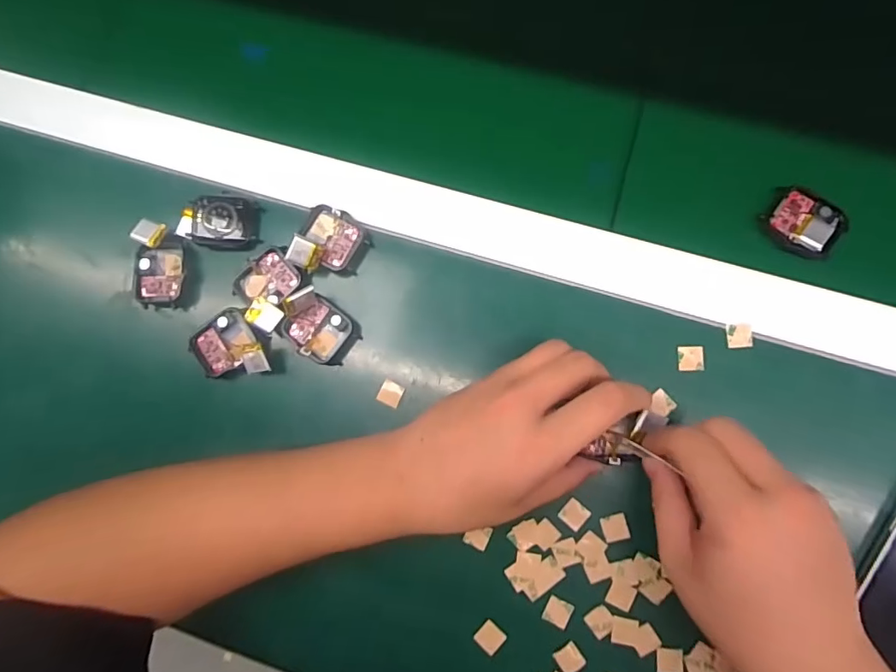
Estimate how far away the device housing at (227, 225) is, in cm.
34.0
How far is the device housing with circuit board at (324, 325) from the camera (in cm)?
33.4
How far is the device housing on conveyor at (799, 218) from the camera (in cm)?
31.5
